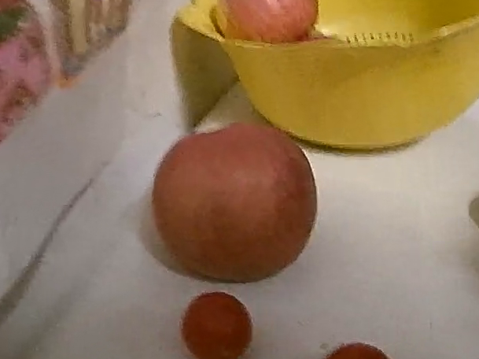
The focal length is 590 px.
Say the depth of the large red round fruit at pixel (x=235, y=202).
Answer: Around 21.6 centimetres.
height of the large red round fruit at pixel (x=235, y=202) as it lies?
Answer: Around 5.3 centimetres.
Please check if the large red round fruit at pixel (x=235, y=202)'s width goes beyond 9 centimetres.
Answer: No.
